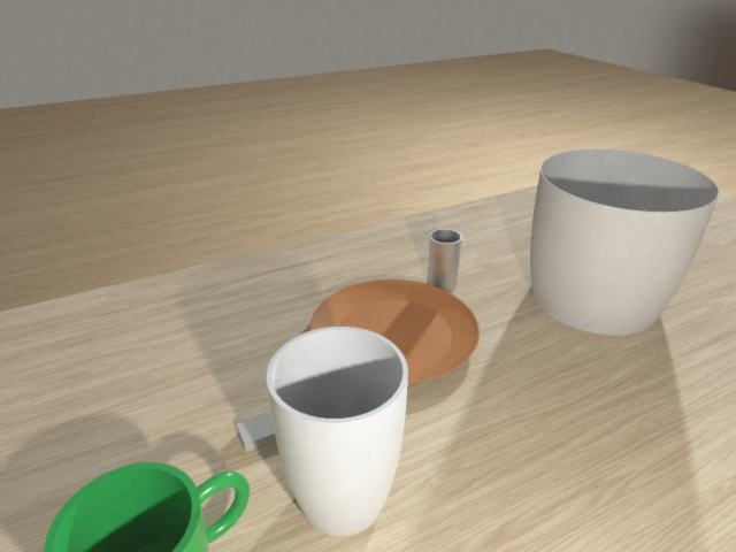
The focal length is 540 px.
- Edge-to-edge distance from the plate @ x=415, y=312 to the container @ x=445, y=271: 0.9 cm
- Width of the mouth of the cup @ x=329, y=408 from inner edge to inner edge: 8.2 cm
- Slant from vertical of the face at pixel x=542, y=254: 5 degrees
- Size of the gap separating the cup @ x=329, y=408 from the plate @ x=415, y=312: 7.8 cm
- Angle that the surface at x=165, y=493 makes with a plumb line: 3 degrees
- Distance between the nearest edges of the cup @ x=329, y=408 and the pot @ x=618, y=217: 25.7 cm
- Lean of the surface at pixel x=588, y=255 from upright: 3 degrees
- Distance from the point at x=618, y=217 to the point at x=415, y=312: 22.6 cm
